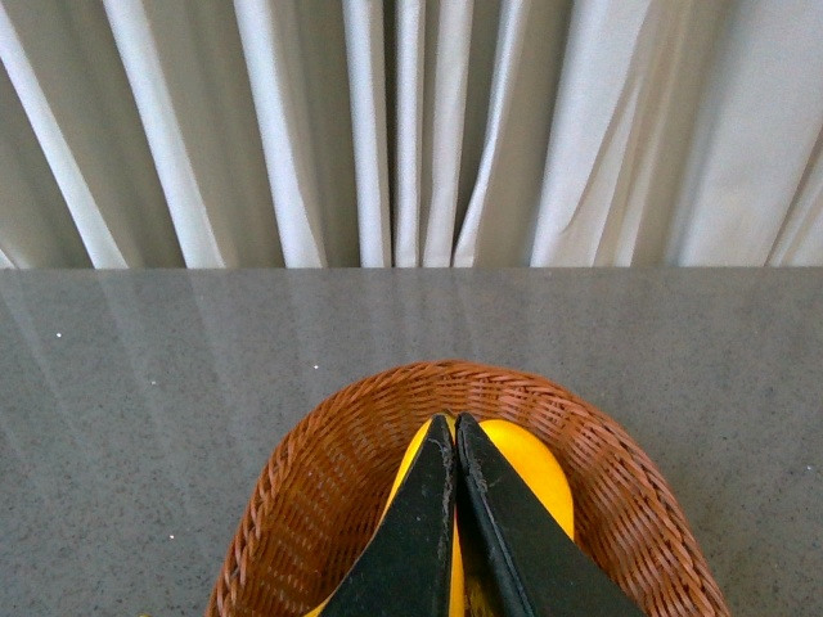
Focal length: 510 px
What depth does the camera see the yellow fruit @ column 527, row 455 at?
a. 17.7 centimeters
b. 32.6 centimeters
b. 32.6 centimeters
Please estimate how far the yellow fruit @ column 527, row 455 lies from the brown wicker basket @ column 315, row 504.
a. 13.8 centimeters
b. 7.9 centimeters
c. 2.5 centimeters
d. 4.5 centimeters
a. 13.8 centimeters
